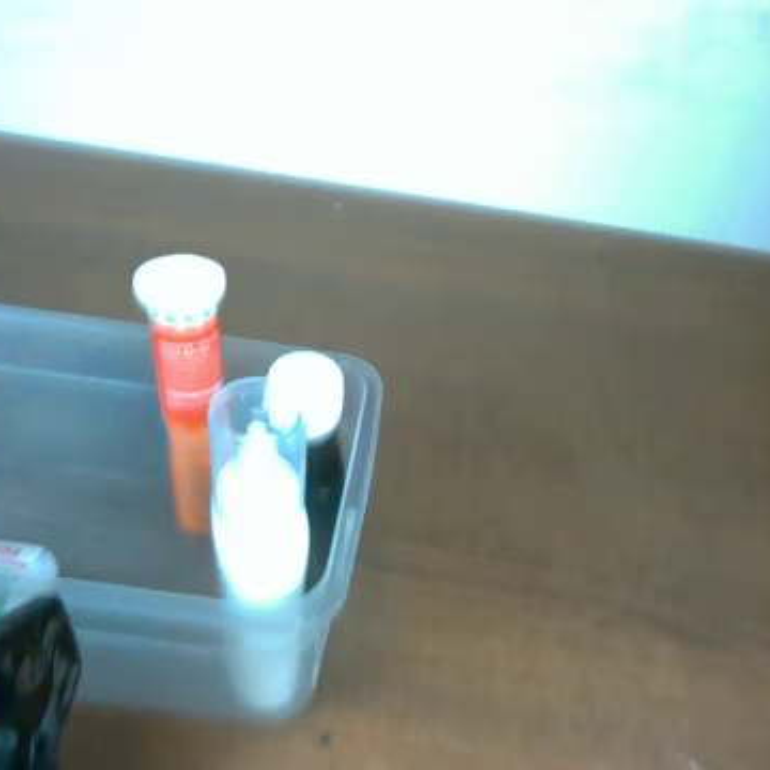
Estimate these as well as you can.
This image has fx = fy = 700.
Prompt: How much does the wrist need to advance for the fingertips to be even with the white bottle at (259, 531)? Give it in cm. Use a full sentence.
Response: The approach-axis offset between the TCP and the white bottle at (259, 531) is 11.1cm.

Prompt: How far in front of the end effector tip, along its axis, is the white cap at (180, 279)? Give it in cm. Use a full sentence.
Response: Measured along the approach axis, the fingertips are short of the white cap at (180, 279) by 18.8cm.

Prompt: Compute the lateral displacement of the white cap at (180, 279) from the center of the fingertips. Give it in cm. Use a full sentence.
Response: The side offset from the fingertips to the white cap at (180, 279) works out to 8.9cm left.

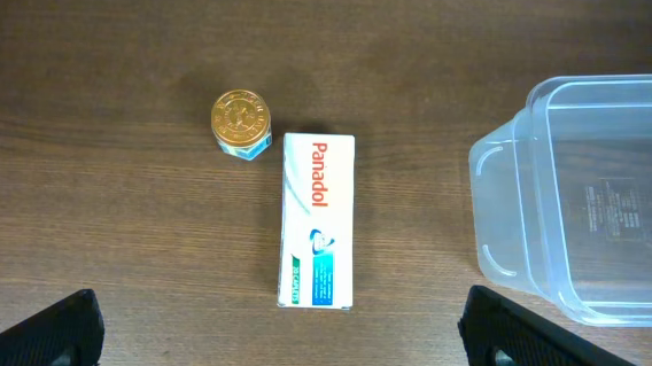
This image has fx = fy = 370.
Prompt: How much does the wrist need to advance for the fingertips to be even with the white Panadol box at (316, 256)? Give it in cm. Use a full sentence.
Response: The approach-axis offset between the TCP and the white Panadol box is 13.3cm.

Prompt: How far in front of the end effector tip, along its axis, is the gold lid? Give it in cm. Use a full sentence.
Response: Measured along the approach axis, the fingertips are short of the gold lid by 17.1cm.

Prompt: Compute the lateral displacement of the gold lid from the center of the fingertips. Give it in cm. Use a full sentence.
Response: The side offset from the fingertips to the gold lid works out to 3.0cm left.

